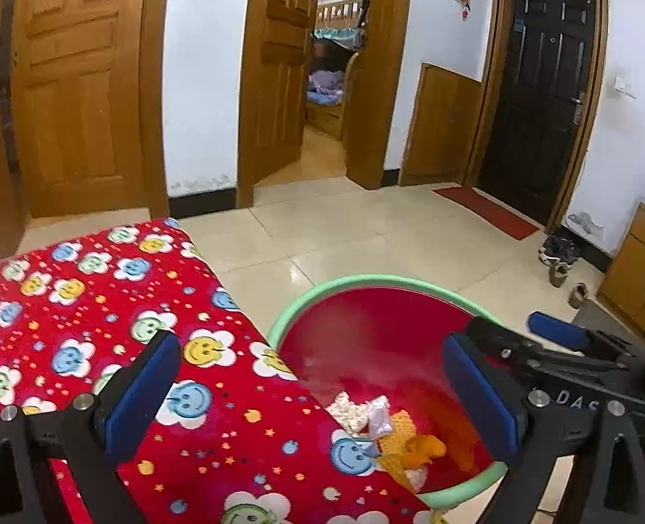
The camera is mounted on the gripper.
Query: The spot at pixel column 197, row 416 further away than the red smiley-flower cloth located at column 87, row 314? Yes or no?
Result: No.
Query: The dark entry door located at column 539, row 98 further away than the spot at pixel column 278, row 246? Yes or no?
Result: Yes.
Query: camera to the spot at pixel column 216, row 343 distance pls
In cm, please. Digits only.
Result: 21.6
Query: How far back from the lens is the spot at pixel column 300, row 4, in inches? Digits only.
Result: 60.1
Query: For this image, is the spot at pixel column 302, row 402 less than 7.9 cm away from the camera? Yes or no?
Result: No.
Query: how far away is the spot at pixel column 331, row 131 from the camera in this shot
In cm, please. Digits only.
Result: 308.0
